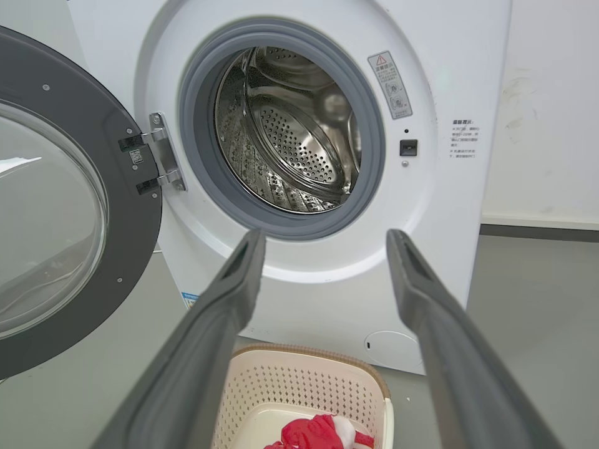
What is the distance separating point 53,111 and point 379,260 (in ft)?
1.65

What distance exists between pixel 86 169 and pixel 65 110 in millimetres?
83

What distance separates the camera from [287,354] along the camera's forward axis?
569 mm

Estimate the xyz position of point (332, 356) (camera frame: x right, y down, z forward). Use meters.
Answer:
(0.057, 0.230, 0.538)

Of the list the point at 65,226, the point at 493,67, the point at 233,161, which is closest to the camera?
the point at 493,67

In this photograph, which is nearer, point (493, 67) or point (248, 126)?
point (493, 67)

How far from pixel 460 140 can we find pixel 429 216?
0.11 m

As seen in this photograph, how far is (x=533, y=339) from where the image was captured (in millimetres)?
650

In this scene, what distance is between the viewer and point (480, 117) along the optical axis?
340mm

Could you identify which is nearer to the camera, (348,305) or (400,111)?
(400,111)

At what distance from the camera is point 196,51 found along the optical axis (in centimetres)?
45.8

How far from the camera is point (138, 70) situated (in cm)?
49.3

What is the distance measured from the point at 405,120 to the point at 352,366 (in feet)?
1.31

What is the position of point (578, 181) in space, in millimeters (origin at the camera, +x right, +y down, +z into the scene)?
(793, -124, 815)

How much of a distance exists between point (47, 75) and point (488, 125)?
553mm

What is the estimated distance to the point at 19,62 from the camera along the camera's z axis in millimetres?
386

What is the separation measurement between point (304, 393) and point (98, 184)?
50.1 centimetres

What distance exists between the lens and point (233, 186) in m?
0.61

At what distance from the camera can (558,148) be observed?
796mm

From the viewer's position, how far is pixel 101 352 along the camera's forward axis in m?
0.84

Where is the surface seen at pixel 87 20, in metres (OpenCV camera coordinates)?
(-0.319, -0.307, 0.471)

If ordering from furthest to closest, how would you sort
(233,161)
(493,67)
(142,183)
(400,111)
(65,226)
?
(233,161)
(142,183)
(65,226)
(400,111)
(493,67)

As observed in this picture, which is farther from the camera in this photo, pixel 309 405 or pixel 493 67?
pixel 309 405
